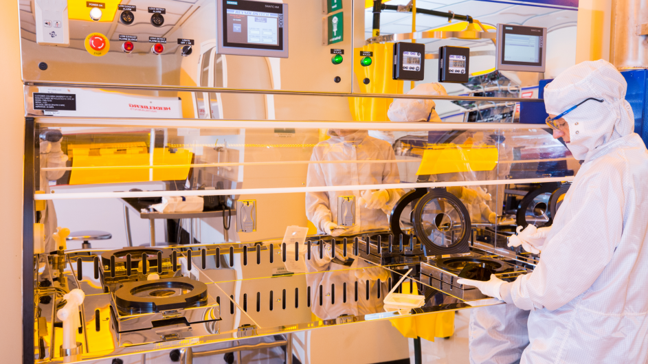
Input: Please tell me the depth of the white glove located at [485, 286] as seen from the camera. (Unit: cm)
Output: about 196.0 centimeters
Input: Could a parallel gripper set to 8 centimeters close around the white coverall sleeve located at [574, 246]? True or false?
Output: false
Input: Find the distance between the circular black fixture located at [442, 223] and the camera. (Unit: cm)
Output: about 240.7 centimeters
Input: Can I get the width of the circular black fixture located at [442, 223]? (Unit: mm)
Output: about 240 millimeters
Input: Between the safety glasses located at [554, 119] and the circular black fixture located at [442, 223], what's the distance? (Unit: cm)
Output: about 63.1 centimeters
